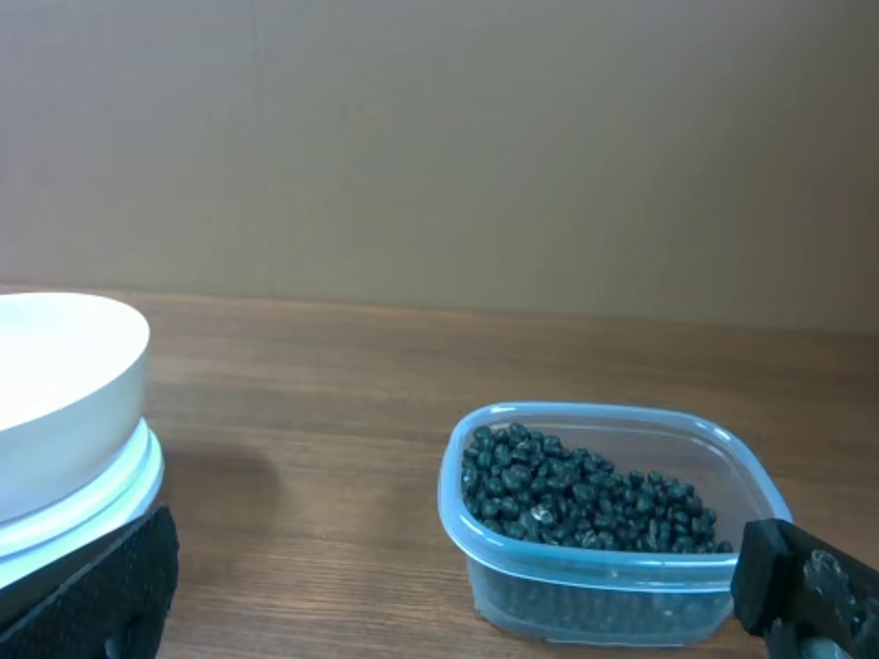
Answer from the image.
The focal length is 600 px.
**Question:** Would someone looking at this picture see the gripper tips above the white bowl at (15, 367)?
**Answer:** No.

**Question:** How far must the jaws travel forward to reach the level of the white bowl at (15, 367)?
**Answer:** Looks like 25 centimetres.

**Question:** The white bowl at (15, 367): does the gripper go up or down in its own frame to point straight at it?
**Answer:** The gripper should go down.

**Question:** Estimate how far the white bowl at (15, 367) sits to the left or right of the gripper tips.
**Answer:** My estimate is 28 centimetres to the left.

